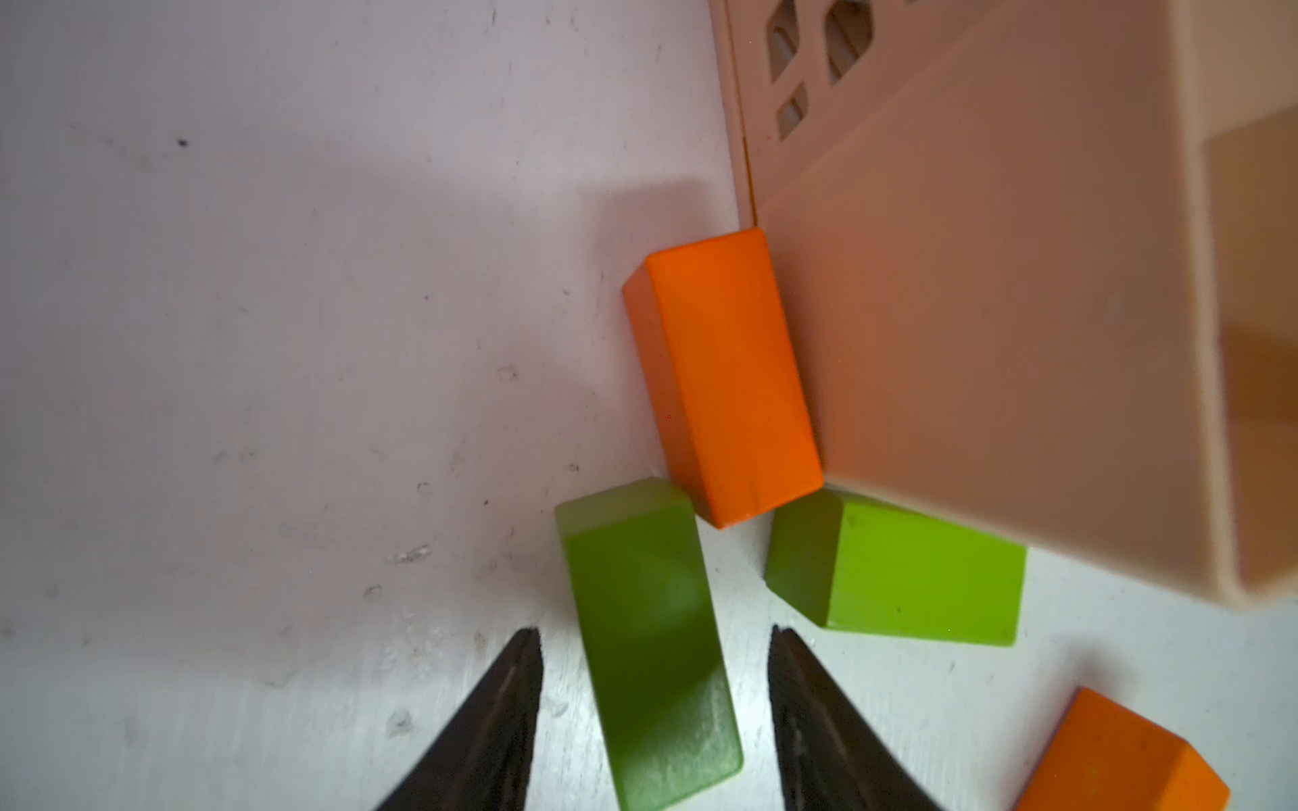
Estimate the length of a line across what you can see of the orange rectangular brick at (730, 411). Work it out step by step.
Real size ~ 5.9 cm
Opposite edges: (688, 245), (757, 515)
Size in the image = sqrt((757 - 688)**2 + (515 - 245)**2) = 279 px
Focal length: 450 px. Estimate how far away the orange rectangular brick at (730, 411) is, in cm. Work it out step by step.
Depth = focal length * real size / size in the image = 450 * 5.9 / 279 = 9.5 cm
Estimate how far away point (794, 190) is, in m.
0.106
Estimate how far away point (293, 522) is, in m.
0.106
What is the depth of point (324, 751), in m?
0.107
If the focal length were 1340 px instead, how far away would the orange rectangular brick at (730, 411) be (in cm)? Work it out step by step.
Depth = focal length * real size / size in the image = 1340 * 5.9 / 279 = 28.3 cm
